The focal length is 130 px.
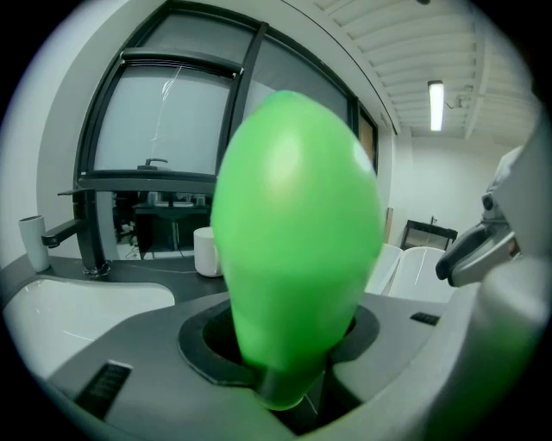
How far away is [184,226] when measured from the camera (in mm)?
699

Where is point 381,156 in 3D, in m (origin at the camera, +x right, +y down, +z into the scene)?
(1.965, -1.181, 1.945)

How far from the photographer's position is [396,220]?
221.7 cm

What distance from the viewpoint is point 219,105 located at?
0.64 m

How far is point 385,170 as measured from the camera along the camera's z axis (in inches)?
76.04

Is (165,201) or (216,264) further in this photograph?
(165,201)

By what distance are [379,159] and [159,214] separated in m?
3.15

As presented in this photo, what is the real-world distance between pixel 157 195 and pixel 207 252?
66.6cm

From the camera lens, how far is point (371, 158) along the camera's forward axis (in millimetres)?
1946

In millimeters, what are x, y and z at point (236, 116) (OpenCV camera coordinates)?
(-249, -619, 654)

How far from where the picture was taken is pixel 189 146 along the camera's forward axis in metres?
0.61

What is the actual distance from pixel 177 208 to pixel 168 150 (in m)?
0.34

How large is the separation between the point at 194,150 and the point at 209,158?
102mm

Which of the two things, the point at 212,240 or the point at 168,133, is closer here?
the point at 212,240

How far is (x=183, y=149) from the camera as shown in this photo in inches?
23.59

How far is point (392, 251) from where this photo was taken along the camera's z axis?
1.11 metres

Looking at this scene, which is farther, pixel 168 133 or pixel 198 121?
pixel 198 121

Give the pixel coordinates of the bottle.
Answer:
(292, 240)
